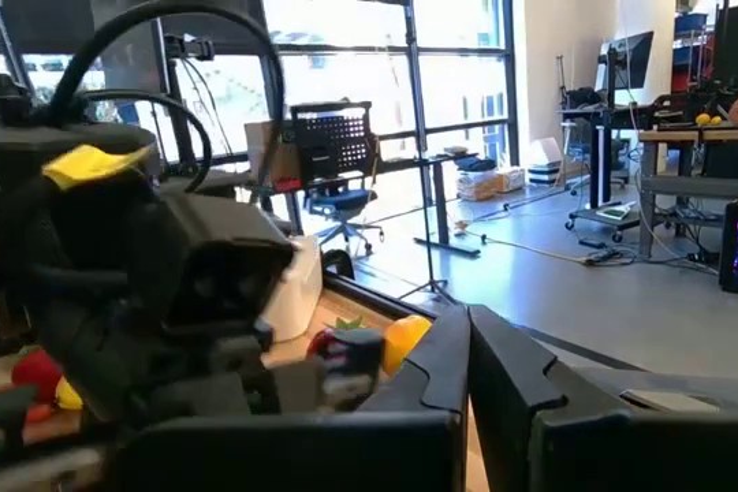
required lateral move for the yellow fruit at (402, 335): left
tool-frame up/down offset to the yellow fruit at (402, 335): down by 16.8 centimetres
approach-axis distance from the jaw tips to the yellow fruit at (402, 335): 26.6 centimetres
